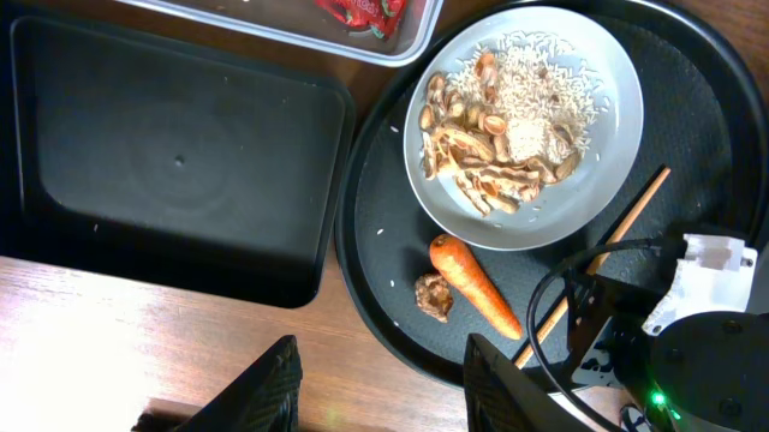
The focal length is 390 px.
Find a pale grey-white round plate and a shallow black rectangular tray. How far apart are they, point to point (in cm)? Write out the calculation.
Pale grey-white round plate: at (570, 202), depth ≈ 33.2 cm
Shallow black rectangular tray: at (174, 144), depth ≈ 31.3 cm
Difference across the image ≈ 33.0 cm
Depth difference = 33.2 - 31.3 = 1.9 cm
Total distance = sqrt(difference across the image^2 + depth difference^2) = sqrt(33.0^2 + 1.9^2) = 33.1 cm
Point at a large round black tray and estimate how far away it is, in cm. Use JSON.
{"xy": [705, 118], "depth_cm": 31.9}
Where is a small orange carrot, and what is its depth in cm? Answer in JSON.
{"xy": [452, 258], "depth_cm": 32.3}
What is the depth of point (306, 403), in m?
0.405
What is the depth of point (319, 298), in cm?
36.4
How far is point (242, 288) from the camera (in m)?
0.341
